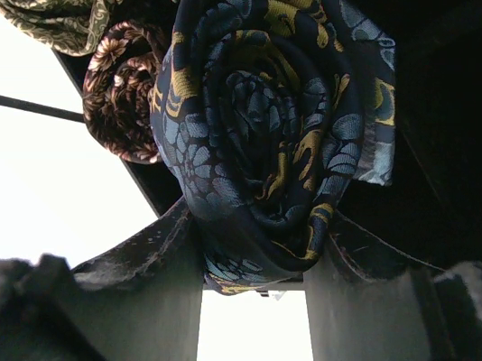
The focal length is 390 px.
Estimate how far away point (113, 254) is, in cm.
8.3
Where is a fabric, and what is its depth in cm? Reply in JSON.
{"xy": [274, 90], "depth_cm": 11.5}
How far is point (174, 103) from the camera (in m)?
0.096
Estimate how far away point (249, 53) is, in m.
0.114
